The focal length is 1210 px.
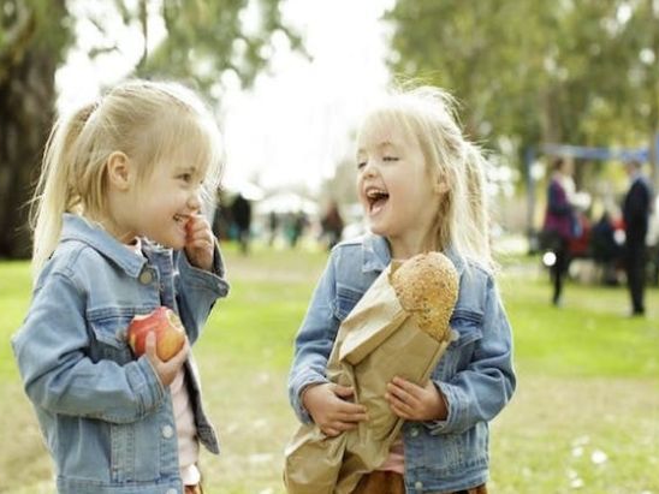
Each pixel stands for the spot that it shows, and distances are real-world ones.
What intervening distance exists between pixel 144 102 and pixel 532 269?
2341 cm

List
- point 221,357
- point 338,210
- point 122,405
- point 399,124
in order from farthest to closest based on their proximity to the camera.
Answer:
point 338,210, point 221,357, point 399,124, point 122,405

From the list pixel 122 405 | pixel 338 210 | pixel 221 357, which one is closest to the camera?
pixel 122 405

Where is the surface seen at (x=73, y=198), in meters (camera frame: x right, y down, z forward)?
(-0.59, -0.11, 2.76)

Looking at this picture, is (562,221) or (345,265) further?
(562,221)

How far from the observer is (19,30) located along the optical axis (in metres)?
17.8

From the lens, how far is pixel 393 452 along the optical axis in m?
2.90

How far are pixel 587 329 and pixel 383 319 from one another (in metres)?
10.4

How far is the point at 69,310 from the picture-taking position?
2501mm

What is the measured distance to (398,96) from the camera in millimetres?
3114

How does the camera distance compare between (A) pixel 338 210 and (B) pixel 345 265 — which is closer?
(B) pixel 345 265

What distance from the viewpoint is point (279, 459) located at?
6082mm

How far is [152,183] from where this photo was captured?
2.67 m

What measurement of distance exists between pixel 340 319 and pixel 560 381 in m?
6.37

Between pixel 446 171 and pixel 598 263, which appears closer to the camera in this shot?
pixel 446 171

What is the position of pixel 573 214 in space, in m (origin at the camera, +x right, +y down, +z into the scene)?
(3.25, -0.43, 16.17)

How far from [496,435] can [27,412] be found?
284 centimetres

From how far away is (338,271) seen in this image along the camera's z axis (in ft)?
10.0

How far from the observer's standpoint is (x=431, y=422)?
2826 millimetres

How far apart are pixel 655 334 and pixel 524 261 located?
17858mm

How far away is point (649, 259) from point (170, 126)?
1835cm

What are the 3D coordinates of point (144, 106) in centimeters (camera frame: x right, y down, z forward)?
(-42, -32, 270)

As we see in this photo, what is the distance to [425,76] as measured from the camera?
384cm
